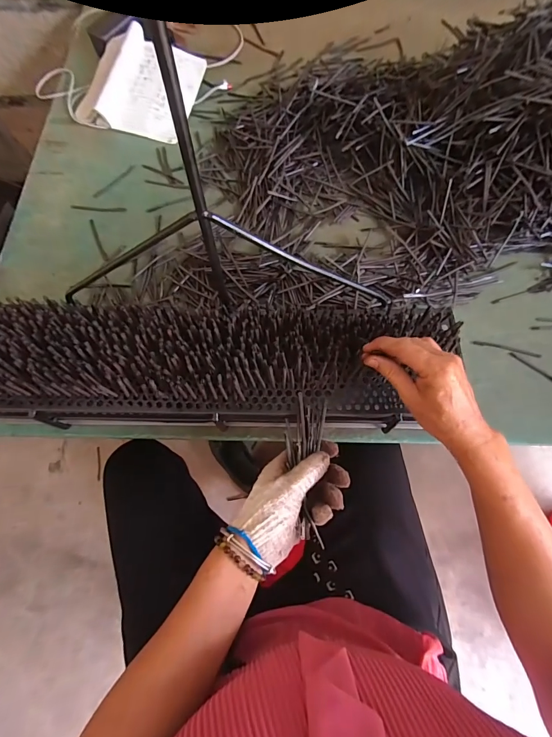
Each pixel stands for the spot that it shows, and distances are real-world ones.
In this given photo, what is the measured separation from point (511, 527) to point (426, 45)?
3.216ft

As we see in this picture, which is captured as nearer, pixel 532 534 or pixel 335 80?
pixel 532 534

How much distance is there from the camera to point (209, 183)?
652mm

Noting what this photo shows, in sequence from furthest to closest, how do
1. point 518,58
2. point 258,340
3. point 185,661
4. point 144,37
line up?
1. point 144,37
2. point 518,58
3. point 258,340
4. point 185,661

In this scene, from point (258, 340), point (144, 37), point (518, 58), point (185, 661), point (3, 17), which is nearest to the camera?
point (185, 661)

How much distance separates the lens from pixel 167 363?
404 mm

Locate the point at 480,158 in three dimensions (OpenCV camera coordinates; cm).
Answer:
(32.9, -33.6, 56.3)

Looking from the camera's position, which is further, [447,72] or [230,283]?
[447,72]

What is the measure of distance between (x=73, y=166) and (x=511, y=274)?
31.90 inches

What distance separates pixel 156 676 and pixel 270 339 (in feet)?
1.05

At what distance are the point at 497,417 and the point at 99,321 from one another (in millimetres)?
547

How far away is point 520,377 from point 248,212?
0.51 m

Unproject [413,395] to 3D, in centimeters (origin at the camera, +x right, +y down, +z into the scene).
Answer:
(13.2, 2.6, 33.8)

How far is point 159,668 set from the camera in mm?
282

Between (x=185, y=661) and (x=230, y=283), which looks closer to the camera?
(x=185, y=661)

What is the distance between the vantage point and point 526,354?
525 millimetres

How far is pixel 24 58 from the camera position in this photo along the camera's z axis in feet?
3.33

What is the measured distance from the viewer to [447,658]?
417mm

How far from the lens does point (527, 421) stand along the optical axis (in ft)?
1.63

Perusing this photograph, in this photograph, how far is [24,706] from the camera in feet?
2.99

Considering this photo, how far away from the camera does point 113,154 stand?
2.239 ft

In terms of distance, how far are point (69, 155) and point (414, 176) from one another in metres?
0.65

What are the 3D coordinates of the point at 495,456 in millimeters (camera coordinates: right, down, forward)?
(196, 79, 314)
